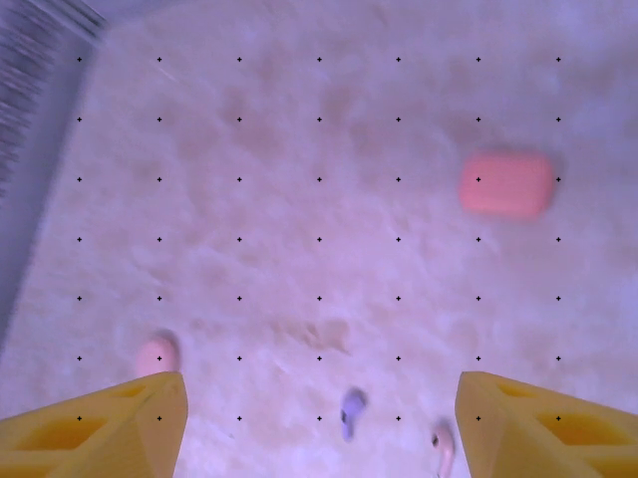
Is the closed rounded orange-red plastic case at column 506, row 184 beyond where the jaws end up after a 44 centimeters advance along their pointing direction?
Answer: no
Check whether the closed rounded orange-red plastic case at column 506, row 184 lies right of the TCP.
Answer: yes
